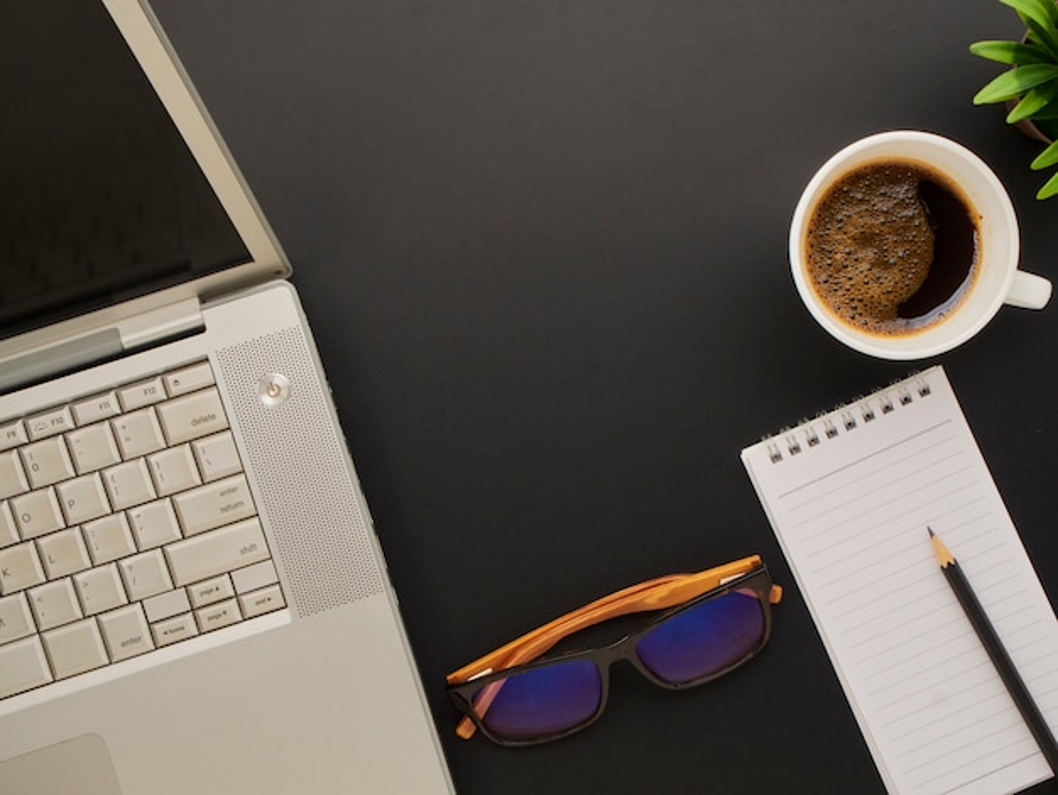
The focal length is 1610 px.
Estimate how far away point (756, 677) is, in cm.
67.2
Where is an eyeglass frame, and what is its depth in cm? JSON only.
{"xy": [619, 650], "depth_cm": 66.2}
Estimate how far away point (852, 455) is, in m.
0.667
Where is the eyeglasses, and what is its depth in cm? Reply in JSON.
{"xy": [654, 650], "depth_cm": 66.6}
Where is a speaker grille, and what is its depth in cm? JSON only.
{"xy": [301, 474], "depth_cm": 62.6}
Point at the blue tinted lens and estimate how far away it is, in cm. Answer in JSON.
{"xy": [703, 638], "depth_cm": 66.7}
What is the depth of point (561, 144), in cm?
67.2
